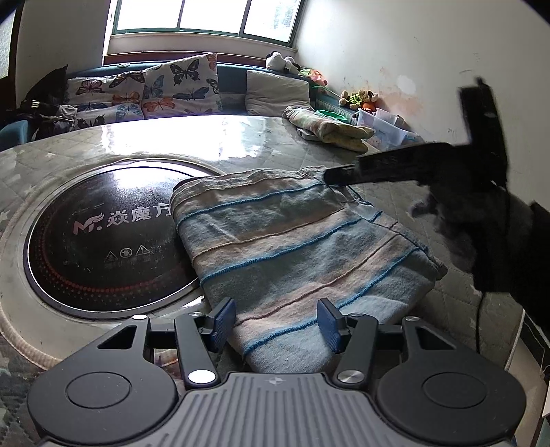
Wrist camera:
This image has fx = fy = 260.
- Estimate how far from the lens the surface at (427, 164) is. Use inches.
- around 6.8 in
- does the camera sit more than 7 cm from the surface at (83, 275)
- yes
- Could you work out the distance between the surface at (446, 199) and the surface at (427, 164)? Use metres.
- around 0.038 m
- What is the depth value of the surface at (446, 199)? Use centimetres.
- around 18.3 cm
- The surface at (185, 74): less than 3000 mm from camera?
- yes
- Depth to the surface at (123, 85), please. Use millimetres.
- around 1260 mm
